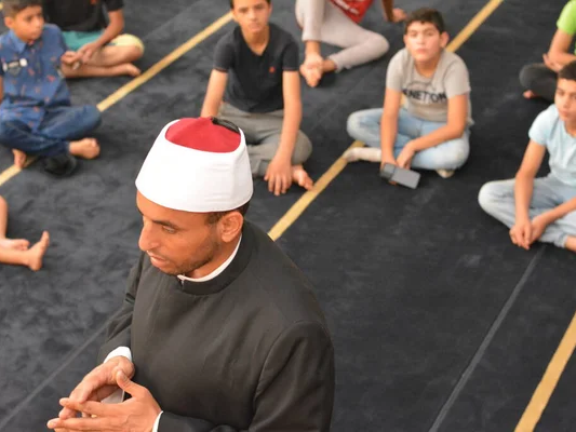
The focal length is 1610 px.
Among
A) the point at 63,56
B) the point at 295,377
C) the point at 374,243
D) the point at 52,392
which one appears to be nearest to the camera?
the point at 295,377

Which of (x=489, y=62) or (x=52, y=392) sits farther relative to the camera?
(x=489, y=62)

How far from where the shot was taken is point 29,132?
8.66 m

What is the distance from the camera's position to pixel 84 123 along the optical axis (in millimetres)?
8829

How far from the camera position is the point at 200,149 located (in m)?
3.82

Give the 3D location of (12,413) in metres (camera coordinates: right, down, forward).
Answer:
(-1.08, 0.78, 6.33)

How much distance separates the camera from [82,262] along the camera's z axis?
7633 mm

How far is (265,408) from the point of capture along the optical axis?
390 cm

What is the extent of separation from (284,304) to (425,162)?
4.86 meters

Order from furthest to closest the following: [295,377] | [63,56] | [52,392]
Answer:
1. [63,56]
2. [52,392]
3. [295,377]

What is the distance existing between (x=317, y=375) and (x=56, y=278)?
3.85 meters

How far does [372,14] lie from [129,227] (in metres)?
3.86

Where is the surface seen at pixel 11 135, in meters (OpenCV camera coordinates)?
(-1.46, -0.42, 8.49)

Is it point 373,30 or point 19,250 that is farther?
point 373,30

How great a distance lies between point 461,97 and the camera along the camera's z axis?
27.7 feet

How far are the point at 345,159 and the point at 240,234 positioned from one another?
492 centimetres

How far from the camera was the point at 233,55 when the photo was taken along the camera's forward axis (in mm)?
8334

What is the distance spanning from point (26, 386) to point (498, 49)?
5077 mm

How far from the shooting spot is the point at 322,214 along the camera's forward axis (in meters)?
8.18

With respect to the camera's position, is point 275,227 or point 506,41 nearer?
point 275,227

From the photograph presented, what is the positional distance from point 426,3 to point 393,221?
12.5 feet

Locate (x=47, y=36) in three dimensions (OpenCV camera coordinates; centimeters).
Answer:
(-129, -97, 865)

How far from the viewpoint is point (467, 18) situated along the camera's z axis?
36.6ft
